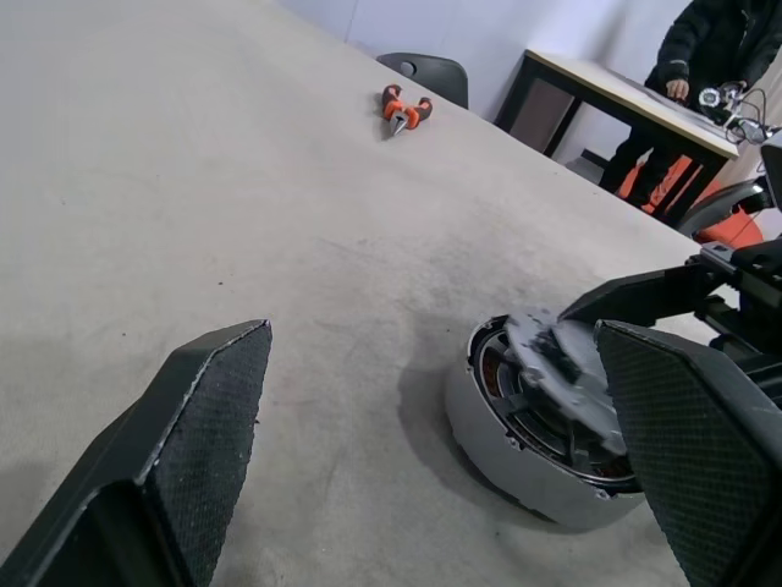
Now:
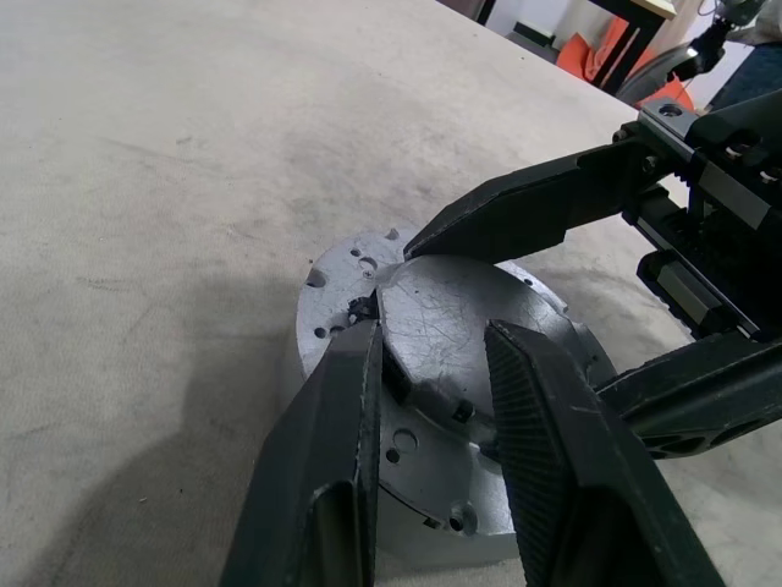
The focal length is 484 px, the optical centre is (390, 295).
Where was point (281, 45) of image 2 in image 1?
[415, 177]
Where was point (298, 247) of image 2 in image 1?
[439, 320]
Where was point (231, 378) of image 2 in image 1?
[407, 393]
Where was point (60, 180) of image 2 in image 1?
[297, 260]
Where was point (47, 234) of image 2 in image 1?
[295, 292]
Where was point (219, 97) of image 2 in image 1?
[379, 213]
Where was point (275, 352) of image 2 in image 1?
[431, 383]
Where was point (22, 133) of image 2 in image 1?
[273, 230]
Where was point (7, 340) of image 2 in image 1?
[286, 350]
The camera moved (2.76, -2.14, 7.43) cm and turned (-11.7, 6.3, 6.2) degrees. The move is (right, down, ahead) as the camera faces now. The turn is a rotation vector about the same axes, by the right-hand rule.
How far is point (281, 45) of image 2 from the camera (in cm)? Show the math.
Match in image 1: (415, 177)
Lens distortion: small
With the camera's turn undone = (415, 177) rotated by (11.7, -6.3, -6.2) degrees = (342, 66)
Shift in x = 342 - 281 = 61 px
Pixels from centre = 342 - 390 = -48 px
Depth = (focal length × move right - pixels from centre × move ahead) / shift = (484 × 2.76 - (-48) × 7.43) / 61 = (1335.84 - (-356.64)) / 61 = 1692.48 / 61 = 27.7 cm
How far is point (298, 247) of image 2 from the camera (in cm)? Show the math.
Match in image 1: (439, 320)
Lens distortion: small
With the camera's turn undone = (439, 320) rotated by (11.7, -6.3, -6.2) degrees = (383, 218)
Shift in x = 383 - 298 = 85 px
Pixels from centre = 383 - 390 = -7 px
Depth = (focal length × move right - pixels from centre × move ahead) / shift = (484 × 2.76 - (-7) × 7.43) / 85 = (1335.84 - (-52.01)) / 85 = 1387.85 / 85 = 16.3 cm
